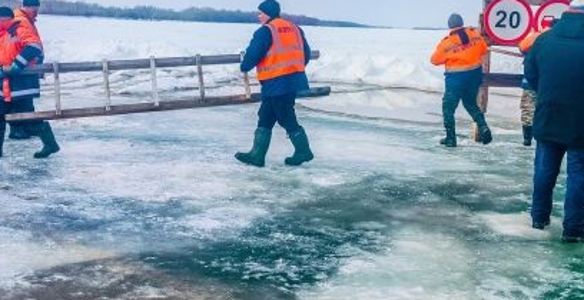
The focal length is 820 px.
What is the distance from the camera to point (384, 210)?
718 centimetres

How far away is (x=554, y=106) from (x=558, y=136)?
228mm

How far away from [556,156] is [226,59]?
4477 mm

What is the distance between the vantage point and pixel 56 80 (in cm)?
885

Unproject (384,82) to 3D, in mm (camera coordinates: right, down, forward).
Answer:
(2359, -1745, 21043)

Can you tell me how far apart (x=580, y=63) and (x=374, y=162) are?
371 cm

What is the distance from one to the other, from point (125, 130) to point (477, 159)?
4.94 meters

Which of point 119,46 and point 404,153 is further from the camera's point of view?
point 119,46

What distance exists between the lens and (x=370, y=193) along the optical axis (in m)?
7.86

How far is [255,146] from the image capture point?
912 centimetres

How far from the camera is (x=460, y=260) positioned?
5.74m

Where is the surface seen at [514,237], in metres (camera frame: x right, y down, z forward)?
(1.71, 0.67, 6.43)

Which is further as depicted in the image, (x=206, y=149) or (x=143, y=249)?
(x=206, y=149)

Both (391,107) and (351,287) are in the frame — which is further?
(391,107)

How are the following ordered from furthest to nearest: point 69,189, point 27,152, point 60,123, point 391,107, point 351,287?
point 391,107 → point 60,123 → point 27,152 → point 69,189 → point 351,287

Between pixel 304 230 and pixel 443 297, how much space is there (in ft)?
5.54

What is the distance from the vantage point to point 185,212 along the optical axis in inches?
271

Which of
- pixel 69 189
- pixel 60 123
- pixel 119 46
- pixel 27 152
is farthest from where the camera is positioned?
pixel 119 46

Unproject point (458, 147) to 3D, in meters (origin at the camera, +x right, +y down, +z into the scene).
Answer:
(2.20, -0.03, 10.97)

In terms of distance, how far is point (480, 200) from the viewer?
25.4 feet

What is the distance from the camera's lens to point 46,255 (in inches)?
216

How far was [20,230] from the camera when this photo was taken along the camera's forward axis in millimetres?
6084

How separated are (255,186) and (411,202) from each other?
1528 mm
